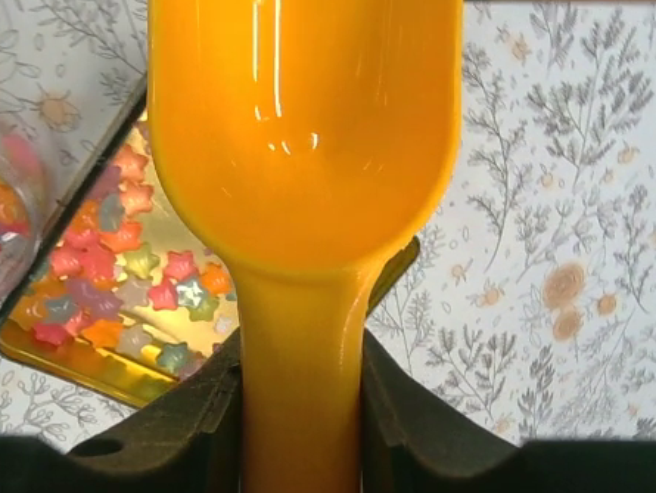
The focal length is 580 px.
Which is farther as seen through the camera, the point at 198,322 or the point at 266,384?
the point at 198,322

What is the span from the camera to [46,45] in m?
0.279

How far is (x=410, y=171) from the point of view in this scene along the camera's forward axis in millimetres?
98

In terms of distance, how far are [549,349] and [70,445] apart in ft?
1.231

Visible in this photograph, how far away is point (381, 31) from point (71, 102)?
24.0 cm

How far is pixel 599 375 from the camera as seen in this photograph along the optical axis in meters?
0.521

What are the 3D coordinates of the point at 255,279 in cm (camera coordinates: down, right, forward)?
(0.5, -1.2, 9.5)

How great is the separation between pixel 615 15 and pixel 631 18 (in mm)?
14

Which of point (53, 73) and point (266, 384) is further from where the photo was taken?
point (53, 73)

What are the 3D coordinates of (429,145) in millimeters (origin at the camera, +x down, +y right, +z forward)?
(-17, 17, 98)

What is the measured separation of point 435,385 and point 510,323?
0.251ft

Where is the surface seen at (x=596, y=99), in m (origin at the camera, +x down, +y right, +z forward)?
(-0.100, 0.183, 0.402)

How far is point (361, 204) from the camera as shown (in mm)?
99

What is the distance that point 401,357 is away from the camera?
435 millimetres

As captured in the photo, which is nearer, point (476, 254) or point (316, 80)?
point (316, 80)

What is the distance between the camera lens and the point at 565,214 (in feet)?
1.422

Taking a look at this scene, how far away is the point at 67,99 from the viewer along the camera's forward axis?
0.955ft

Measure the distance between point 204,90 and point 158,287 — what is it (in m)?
0.257

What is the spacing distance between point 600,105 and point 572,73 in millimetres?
36

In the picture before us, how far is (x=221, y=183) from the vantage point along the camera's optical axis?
97mm

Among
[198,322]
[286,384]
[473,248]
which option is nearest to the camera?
[286,384]

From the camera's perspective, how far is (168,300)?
34.4 centimetres

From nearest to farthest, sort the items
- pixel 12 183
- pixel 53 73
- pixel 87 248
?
pixel 12 183 < pixel 53 73 < pixel 87 248
